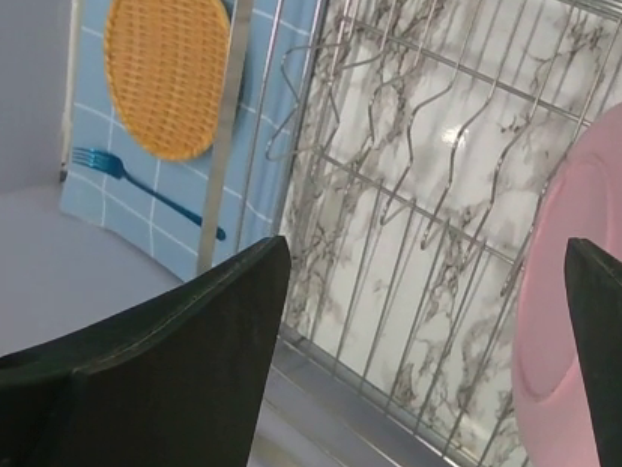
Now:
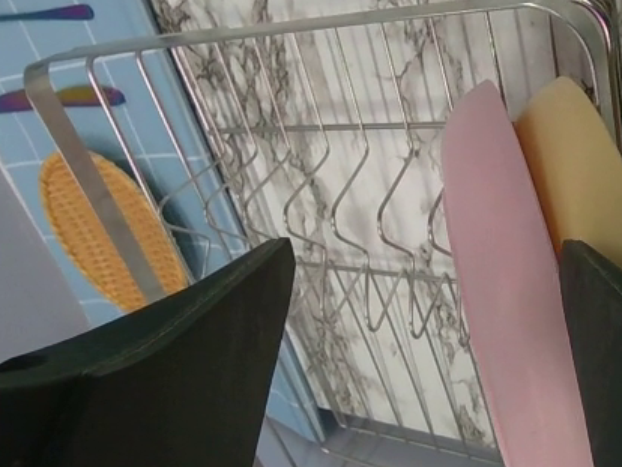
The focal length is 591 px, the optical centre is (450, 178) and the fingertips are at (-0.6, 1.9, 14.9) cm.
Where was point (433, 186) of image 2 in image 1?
[512, 164]
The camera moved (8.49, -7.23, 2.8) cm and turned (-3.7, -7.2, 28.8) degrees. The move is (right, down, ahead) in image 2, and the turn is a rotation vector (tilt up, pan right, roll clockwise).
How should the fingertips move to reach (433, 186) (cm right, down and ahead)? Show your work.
In image 1: (512, 164)
Lens distortion: small
Corrected for the turn = (512, 164) rotated by (3.7, 7.2, -28.8) degrees = (561, 79)
Shift in x = 561 - 433 = 128 px
Pixels from centre = 561 - 450 = 111 px
Depth = (focal length * move right - pixels from centre * move ahead) / shift = (591 * 8.49 - 111 * 2.8) / 128 = (5017.59 - 310.8) / 128 = 4706.79 / 128 = 36.8 cm
Right of the camera = (x - centre x) * depth / focal length = (433 - 450) * 36.8 / 591 = -1.1 cm
Down from the camera = (y - centre y) * depth / focal length = (186 - 178) * 36.8 / 591 = 0.5 cm
From the fingertips = (right, down, depth) - fingertips = (-1.1, 0.5, 36.8) - (-0.6, 1.9, 14.9) = (-0.5, -1.4, 21.9) cm
If I closed now, would that point be between the fingertips? no
